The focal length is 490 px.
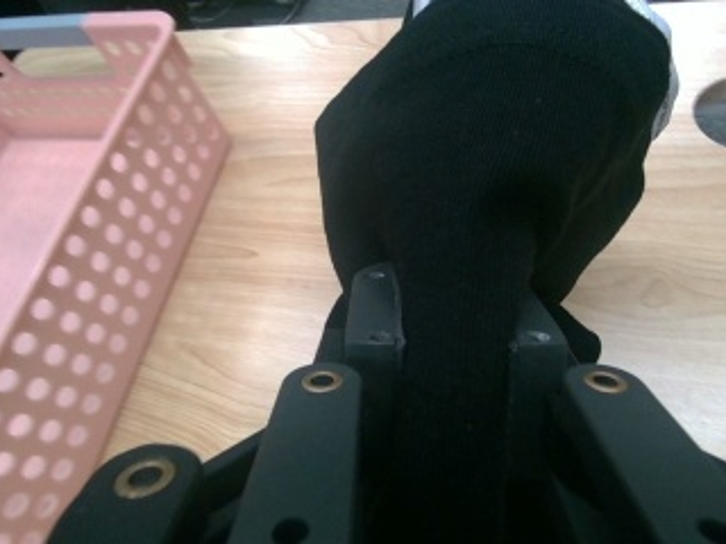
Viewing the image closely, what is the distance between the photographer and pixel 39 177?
1.174 feet

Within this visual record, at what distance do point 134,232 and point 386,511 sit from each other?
22.2 cm

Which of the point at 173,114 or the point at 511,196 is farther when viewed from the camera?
the point at 173,114

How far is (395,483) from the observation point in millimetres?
73

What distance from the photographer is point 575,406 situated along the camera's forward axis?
0.065 metres

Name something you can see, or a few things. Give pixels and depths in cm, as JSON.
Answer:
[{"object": "black sock", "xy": [493, 171], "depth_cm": 7.8}, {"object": "pink perforated basket", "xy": [17, 261], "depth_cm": 32.9}]

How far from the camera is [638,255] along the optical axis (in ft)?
0.712

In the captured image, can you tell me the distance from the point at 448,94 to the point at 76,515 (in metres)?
0.077

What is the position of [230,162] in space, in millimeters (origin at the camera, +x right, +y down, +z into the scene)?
(-83, -70, 317)

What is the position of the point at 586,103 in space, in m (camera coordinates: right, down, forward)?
(0.038, -0.029, 0.081)

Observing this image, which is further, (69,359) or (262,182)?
(262,182)

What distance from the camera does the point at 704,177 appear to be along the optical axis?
22.3 centimetres

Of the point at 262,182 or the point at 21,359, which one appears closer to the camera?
the point at 21,359

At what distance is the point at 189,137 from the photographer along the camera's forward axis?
28.5 cm

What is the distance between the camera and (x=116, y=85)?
0.305 meters

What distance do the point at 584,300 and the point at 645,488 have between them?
0.594ft

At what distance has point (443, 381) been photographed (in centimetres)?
7.4
